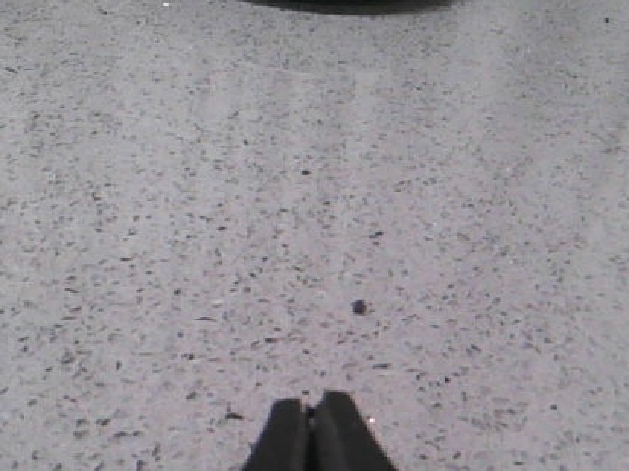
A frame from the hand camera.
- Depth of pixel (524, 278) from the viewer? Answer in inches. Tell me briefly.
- Approximately 9.3 in.
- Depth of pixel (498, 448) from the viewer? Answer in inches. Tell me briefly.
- Approximately 7.1 in.
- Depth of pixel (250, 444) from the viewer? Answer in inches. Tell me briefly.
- Approximately 6.9 in.
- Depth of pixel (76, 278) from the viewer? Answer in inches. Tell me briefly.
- Approximately 8.3 in.
